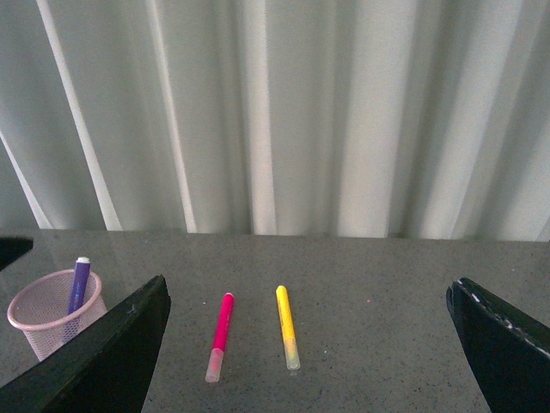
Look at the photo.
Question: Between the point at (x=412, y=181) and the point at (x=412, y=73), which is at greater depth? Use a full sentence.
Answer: In this photo, of the point at (x=412, y=181) and the point at (x=412, y=73), the more distant one is the point at (x=412, y=181).

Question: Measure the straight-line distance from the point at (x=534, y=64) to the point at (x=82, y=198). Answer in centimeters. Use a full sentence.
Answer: The vector from the point at (x=534, y=64) to the point at (x=82, y=198) has a length of 82.2 cm.

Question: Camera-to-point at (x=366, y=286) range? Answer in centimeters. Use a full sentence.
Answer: The camera is separated from the point at (x=366, y=286) by 51.7 cm.

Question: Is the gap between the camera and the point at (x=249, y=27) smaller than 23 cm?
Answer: no

